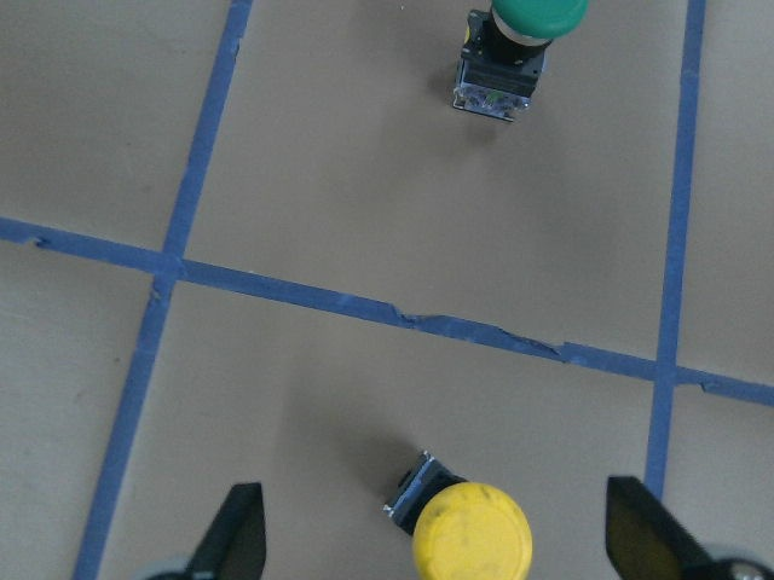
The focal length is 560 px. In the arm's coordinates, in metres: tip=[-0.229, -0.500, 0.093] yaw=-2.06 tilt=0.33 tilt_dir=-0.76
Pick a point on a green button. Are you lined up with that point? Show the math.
Green button: pixel (520, 36)
Going straight down, the gripper lands at: (400, 468)
Gap right in the image ~ 0.043 m
Gap up in the image ~ 0.166 m
Image right, in the arm's axes = (cos(yaw), sin(yaw)) = (cos(-2.06), sin(-2.06)) = (-0.470, -0.883)
Image up, in the arm's axes = (-sin(yaw), cos(yaw)) = (0.883, -0.470)
Move = gap right * image right + gap up * image up = 0.043 * (-0.470, -0.883) + 0.166 * (0.883, -0.470) = (0.126, -0.116) m
New position = tip + move = (-0.229, -0.500) + (0.126, -0.116) = (-0.103, -0.616) m
Distance to move = sqrt(0.126**2 + (-0.116)**2) = 0.171 m
Lined up (within 0.02 m)? 0.171 >= 0.02, so no
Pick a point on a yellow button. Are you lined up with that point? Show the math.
Yellow button: pixel (472, 547)
Going straight down, the gripper lands at: (400, 468)
Gap right in the image ~ 0.017 m
Gap up in the image ~ -0.021 m
Image right, in the arm's axes = (cos(yaw), sin(yaw)) = (cos(-2.06), sin(-2.06)) = (-0.470, -0.883)
Image up, in the arm's axes = (-sin(yaw), cos(yaw)) = (0.883, -0.470)
Move = gap right * image right + gap up * image up = 0.017 * (-0.470, -0.883) + (-0.021) * (0.883, -0.470) = (-0.027, -0.005) m
New position = tip + move = (-0.229, -0.500) + (-0.027, -0.005) = (-0.256, -0.505) m
Distance to move = sqrt((-0.027)**2 + (-0.005)**2) = 0.027 m
Lined up (within 0.02 m)? 0.027 >= 0.02, so no
